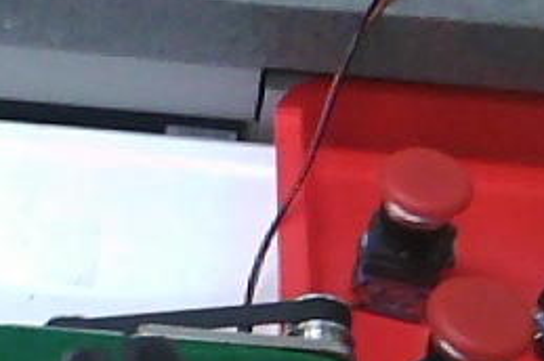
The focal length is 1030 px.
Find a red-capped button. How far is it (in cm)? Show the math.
Location: (479, 320)
Edge pixels: (429, 325), (532, 325)
Size in the image = 532 - 429 = 103 px
Real size: about 3.6 cm
Distance = focal length * real size / size in the image = 1030 * 3.6 / 103 = 36.0 cm
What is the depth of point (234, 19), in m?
0.494
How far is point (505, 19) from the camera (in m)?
0.479
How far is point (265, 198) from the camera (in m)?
0.525
